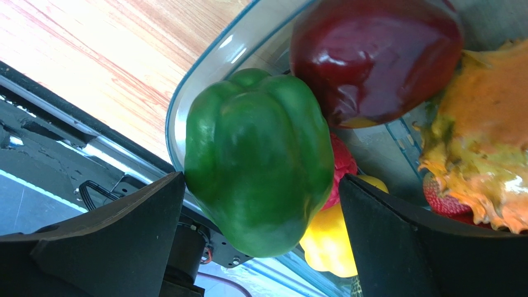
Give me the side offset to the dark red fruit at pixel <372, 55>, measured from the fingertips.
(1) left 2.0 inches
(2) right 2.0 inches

2

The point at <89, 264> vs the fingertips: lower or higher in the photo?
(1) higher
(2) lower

2

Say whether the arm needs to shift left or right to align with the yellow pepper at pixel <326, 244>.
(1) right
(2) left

1

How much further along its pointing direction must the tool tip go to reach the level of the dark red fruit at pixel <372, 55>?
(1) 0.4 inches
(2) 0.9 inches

2

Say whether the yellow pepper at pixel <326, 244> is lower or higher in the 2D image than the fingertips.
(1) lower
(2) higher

1

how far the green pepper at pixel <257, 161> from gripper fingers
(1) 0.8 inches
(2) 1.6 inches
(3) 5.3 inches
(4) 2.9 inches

2

